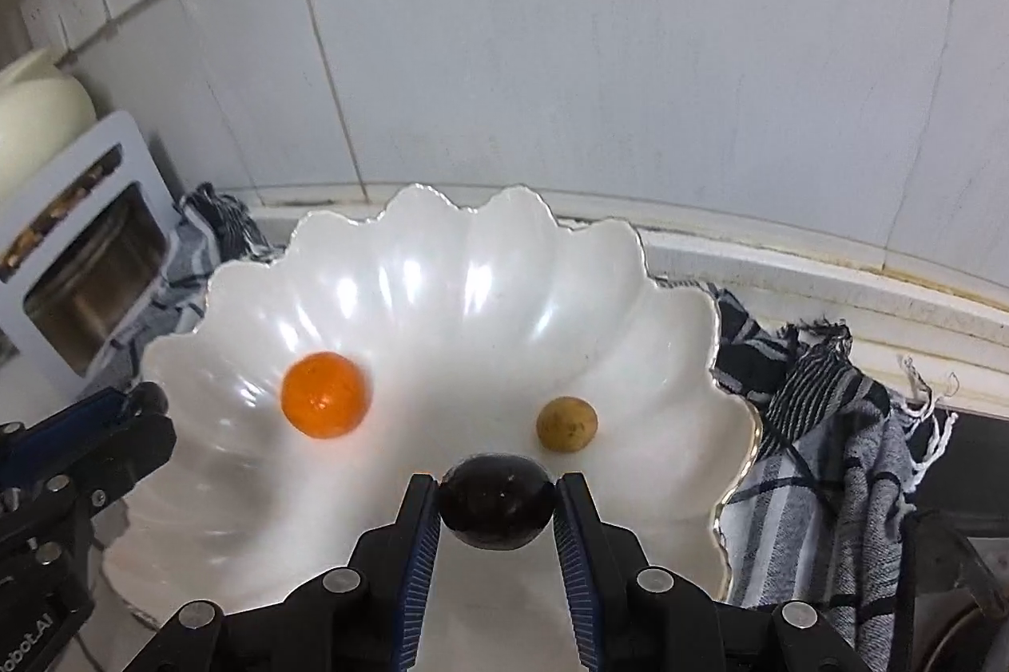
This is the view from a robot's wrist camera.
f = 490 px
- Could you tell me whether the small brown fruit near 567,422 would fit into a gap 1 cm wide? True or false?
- False.
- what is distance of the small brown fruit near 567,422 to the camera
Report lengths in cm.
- Approximately 21.2 cm.
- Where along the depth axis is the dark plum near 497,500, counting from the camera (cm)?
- Maybe 10.4 cm.
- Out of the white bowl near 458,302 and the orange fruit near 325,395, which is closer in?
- The orange fruit is closer to the camera.
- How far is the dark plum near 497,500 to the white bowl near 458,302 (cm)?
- Estimated: 18.4 cm.
